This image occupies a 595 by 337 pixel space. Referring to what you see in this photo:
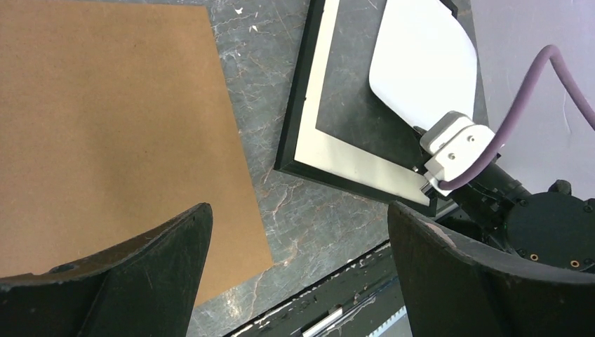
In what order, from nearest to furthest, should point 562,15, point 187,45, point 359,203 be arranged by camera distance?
point 187,45 < point 359,203 < point 562,15

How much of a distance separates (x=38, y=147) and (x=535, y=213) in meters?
0.386

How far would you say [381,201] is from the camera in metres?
0.479

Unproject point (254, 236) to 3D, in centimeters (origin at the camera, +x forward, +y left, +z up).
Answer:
(35.1, 5.6, -7.8)

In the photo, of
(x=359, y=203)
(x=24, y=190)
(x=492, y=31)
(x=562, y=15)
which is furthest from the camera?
(x=492, y=31)

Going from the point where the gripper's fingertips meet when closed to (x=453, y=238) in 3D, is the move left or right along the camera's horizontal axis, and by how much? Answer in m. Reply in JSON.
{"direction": "right", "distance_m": 0.050}

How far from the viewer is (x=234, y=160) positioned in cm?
34.0

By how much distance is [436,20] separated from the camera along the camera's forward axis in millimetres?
585

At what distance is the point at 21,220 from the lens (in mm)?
236

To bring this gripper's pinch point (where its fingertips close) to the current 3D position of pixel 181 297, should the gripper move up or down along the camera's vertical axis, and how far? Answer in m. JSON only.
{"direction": "down", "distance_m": 0.028}

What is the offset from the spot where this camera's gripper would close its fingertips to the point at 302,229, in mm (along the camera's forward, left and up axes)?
(244, -2, -59)

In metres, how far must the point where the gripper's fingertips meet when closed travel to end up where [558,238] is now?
0.188

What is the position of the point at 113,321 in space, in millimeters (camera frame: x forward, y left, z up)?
(71, 44, -36)

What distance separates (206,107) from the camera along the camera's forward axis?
0.324m

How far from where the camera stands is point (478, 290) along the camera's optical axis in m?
0.071

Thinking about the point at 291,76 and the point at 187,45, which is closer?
the point at 187,45

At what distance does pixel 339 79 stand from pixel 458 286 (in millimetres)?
392

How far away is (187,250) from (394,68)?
0.487 metres

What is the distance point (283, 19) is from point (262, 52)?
0.059 metres

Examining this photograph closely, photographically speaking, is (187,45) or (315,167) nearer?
(187,45)

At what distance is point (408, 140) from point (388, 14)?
0.214m

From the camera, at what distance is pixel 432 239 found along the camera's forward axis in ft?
0.313

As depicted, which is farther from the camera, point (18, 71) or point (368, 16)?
point (368, 16)

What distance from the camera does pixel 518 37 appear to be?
661mm

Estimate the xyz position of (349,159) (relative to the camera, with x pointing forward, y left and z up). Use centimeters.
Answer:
(43.9, -6.8, 1.4)

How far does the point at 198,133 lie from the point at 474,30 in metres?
0.704

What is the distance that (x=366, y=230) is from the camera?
46.3 centimetres
